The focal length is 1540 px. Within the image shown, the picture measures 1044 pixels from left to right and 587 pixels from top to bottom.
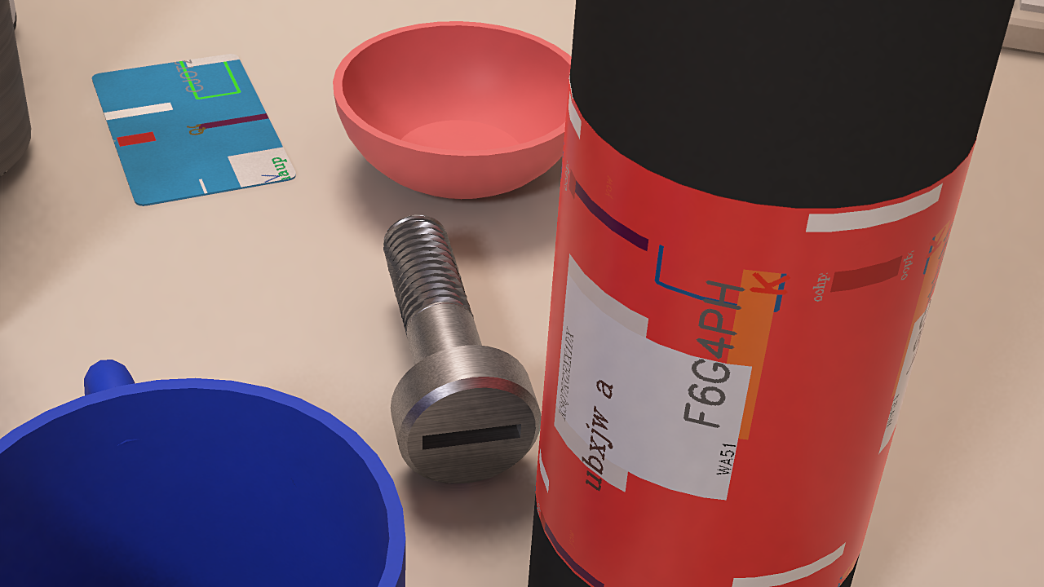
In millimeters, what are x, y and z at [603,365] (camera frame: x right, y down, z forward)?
(16, 14, 299)

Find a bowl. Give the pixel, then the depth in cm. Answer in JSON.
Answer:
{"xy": [456, 106], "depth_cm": 54.7}

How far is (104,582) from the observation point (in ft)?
1.107

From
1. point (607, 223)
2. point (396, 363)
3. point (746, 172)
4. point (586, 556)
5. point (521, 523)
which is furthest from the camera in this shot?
point (396, 363)

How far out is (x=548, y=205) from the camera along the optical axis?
0.515 metres

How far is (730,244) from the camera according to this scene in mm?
266

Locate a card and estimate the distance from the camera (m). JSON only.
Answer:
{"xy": [190, 130], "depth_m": 0.538}

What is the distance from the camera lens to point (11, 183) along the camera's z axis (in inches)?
20.03

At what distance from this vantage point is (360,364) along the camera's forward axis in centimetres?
44.8

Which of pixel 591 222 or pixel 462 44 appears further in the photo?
pixel 462 44

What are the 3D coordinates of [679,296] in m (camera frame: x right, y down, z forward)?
(0.028, 0.001, 0.277)

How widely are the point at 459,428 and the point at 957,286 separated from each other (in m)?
0.185

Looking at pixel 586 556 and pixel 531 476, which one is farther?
pixel 531 476

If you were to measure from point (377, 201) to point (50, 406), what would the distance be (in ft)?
0.436

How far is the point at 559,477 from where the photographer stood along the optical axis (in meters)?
0.331

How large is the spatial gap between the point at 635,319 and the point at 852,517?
0.242 feet

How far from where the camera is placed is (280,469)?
0.322 m

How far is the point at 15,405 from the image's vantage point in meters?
0.427
